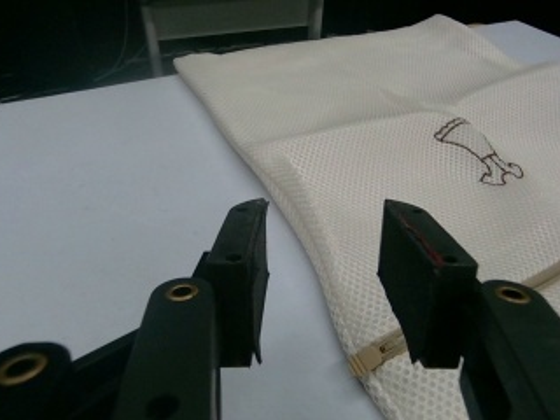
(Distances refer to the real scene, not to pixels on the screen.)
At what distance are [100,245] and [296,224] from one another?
0.124m

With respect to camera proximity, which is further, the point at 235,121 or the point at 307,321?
the point at 235,121

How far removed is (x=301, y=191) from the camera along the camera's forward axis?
25.6 centimetres

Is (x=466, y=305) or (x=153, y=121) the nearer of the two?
(x=466, y=305)

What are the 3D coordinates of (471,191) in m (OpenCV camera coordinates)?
(0.148, -0.014, 0.288)

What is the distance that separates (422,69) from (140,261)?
15.00 inches

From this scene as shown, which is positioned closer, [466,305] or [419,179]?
[466,305]

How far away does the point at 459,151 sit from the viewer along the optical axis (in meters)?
0.318

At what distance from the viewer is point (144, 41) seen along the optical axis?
142.1 centimetres

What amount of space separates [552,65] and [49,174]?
0.490 meters

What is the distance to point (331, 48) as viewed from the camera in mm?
464

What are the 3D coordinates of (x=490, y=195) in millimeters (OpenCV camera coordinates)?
(161, -11, 285)

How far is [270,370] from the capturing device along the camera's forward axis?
18.7 cm

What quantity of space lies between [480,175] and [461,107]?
92 millimetres

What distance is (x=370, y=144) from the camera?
1.009 ft

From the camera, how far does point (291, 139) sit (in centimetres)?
29.7

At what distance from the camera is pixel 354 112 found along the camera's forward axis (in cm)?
35.7

